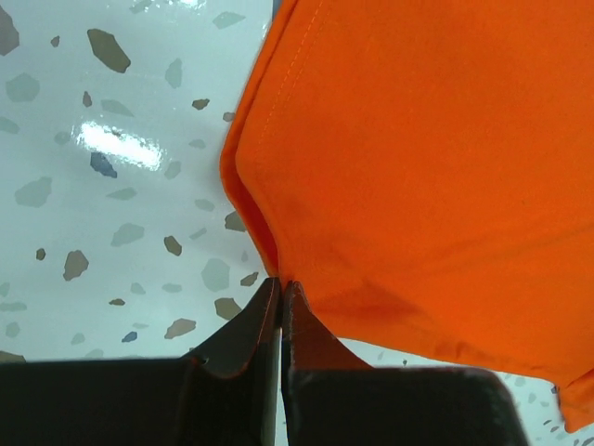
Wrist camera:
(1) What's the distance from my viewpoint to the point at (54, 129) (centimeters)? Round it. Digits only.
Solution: 18
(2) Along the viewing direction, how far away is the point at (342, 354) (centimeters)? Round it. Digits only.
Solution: 8
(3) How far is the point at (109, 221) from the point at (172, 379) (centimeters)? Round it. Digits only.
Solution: 19
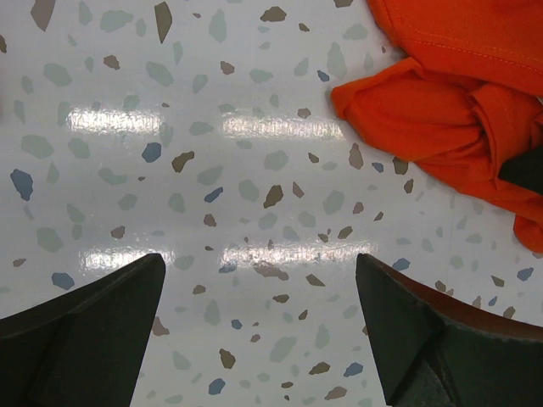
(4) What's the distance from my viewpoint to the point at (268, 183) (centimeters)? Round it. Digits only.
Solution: 26
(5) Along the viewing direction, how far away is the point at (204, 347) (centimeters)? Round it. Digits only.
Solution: 27
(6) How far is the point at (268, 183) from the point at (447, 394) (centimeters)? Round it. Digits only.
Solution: 20
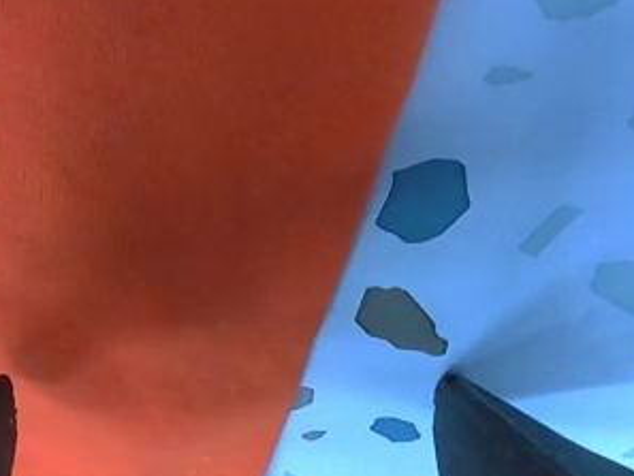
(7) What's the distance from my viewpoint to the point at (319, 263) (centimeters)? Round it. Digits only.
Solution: 13
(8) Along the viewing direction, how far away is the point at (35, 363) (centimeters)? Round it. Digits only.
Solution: 15
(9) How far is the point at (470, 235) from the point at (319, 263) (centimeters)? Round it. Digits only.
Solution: 2
